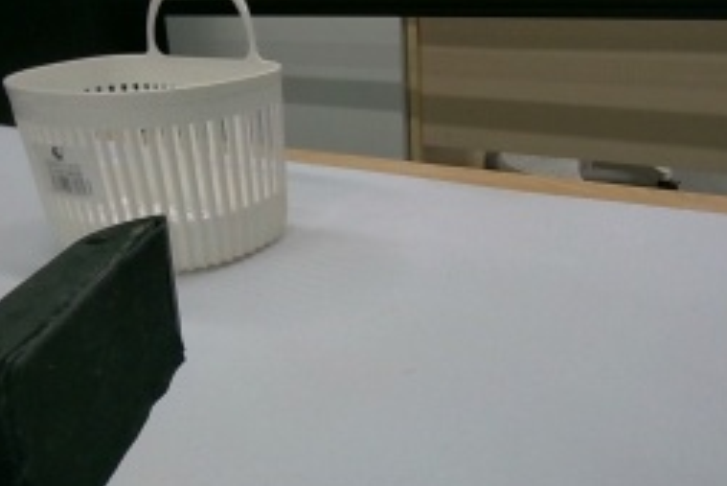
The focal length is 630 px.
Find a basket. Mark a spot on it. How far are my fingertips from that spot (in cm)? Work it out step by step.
Where the fingertips would meet: at (452, 237), depth ≈ 11.2 cm
Basket: at (147, 127), depth ≈ 30.3 cm
Forward = object depth - fingertip depth = 30.3 - 11.2 = 19.1 cm
Right of the fingertips ≈ -13.3 cm
Down from the fingertips ≈ -4.2 cm
Distance = √(forward² + right² + down²) = √(19.1² + (-13.3)² + (-4.2)²) = 23.7 cm
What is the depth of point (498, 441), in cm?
21.3
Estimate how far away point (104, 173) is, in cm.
31.1
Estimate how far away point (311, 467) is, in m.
0.205
